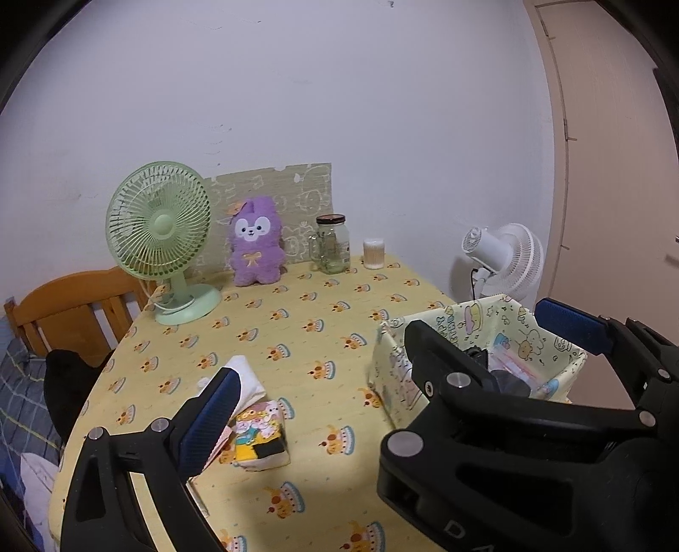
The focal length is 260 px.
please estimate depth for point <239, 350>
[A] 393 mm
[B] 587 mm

[A]

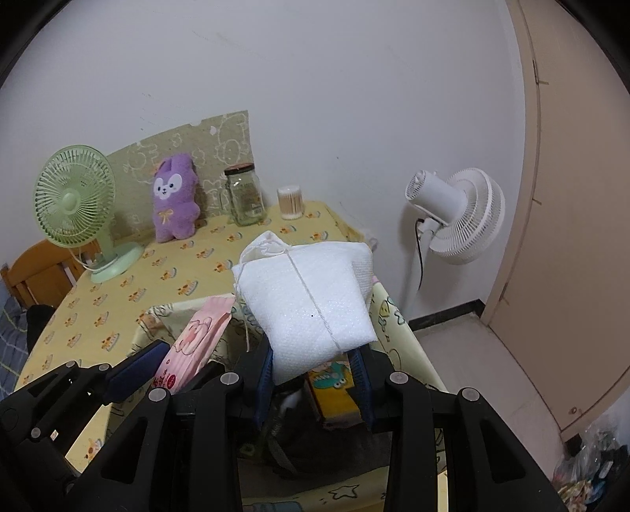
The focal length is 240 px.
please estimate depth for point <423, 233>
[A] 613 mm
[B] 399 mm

[A]

